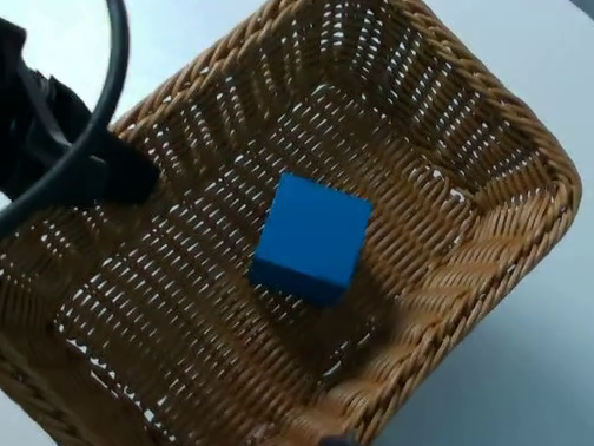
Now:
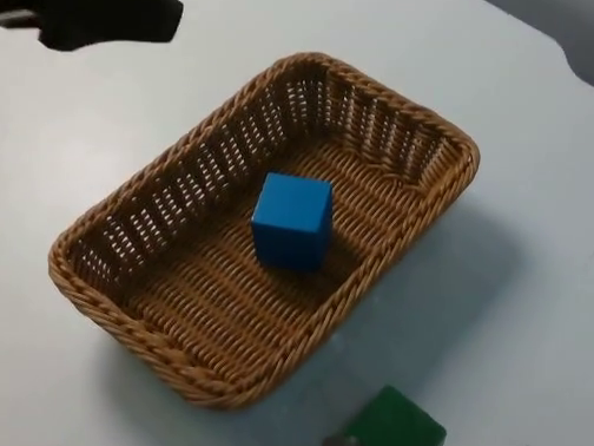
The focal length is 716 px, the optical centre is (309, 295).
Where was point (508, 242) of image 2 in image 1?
hidden
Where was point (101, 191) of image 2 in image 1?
hidden
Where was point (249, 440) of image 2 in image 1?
out of view
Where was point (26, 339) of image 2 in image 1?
out of view
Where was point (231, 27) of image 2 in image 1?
out of view
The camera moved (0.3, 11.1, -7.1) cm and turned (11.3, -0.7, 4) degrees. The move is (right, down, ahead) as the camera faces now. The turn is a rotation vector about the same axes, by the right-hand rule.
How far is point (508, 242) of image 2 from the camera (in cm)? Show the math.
Match in image 1: hidden, so can't triangulate
Depth ≈ 59.3 cm
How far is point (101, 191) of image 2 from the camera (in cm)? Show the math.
Match in image 1: hidden, so can't triangulate
Depth ≈ 62.8 cm
